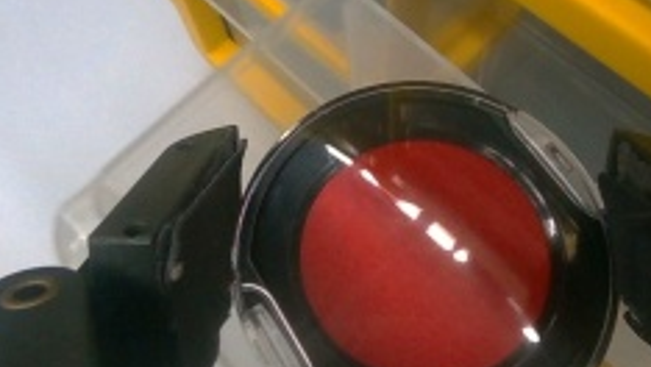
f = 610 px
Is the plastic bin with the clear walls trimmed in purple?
No, its trim is yellow
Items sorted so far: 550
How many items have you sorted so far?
550 items
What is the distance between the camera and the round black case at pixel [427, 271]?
About 81 mm.
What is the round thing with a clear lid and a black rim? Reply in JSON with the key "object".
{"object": "makeup compact"}
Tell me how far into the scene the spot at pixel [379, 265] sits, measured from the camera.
About 82 mm.
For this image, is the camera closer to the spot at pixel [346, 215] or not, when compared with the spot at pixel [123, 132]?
Yes.
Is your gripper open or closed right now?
Open, around a round case
